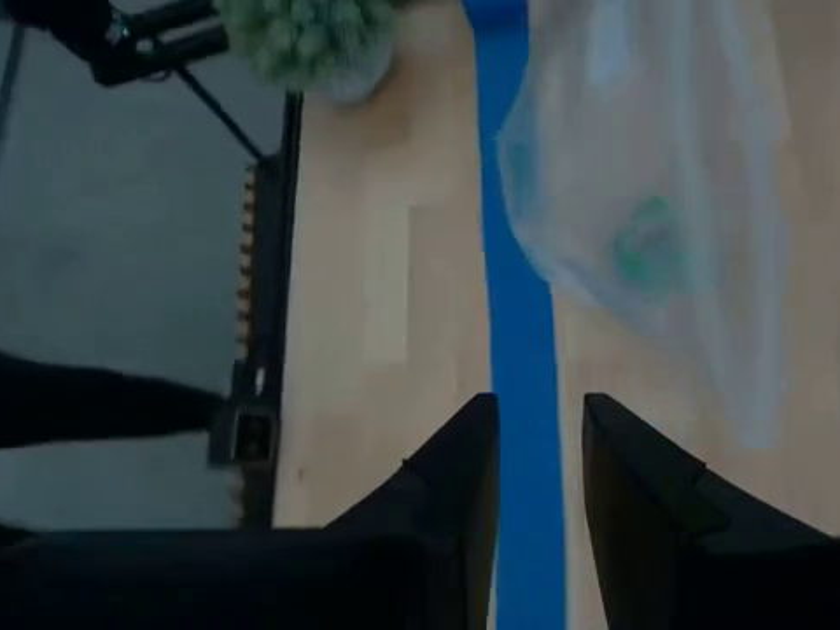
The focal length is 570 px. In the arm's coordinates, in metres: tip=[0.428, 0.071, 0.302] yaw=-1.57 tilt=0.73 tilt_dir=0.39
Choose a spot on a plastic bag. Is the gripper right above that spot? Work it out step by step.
Plastic bag: pixel (641, 130)
Where the gripper would land: (638, 472)
Error right in the image ≈ 0.023 m
Error up in the image ≈ 0.262 m
Image right, in the arm's axes = (cos(yaw), sin(yaw)) = (cos(-1.57), sin(-1.57)) = (0.001, -1.000)
Image up, in the arm's axes = (-sin(yaw), cos(yaw)) = (1.000, 0.001)
Move = error right * image right + error up * image up = 0.023 * (0.001, -1.000) + 0.262 * (1.000, 0.001) = (0.262, -0.023) m
Goal = tip + move = (0.428, 0.071) + (0.262, -0.023) = (0.690, 0.048) m
Distance to move = sqrt(0.262^2 + (-0.023)^2) = 0.263 m
Lined up (within 0.02 m)? 0.263 >= 0.02, so no
